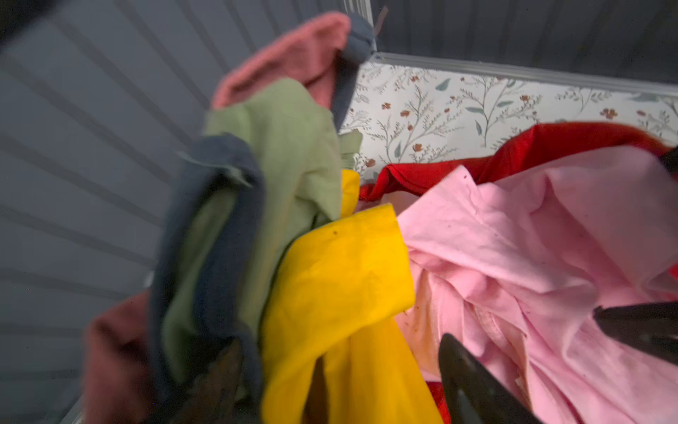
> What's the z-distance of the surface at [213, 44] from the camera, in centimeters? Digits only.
33.2
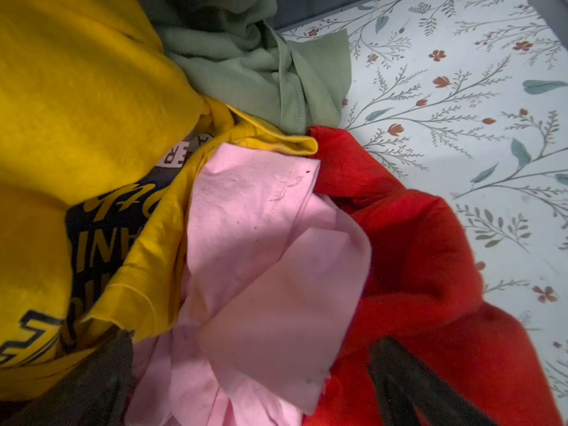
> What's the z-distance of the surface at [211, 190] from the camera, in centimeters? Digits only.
15.5
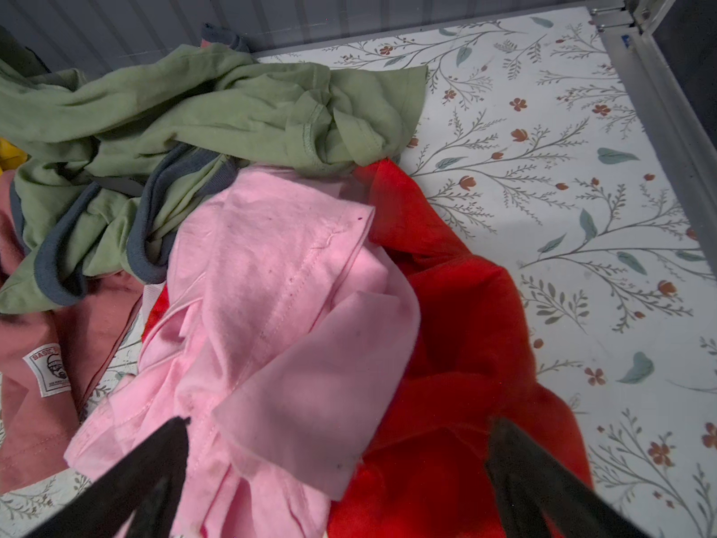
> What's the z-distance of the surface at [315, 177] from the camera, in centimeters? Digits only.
23.2
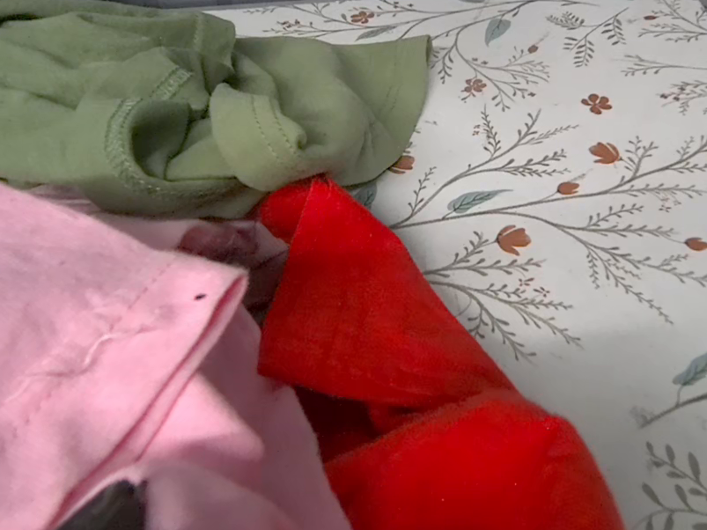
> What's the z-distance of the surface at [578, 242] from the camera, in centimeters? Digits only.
25.3
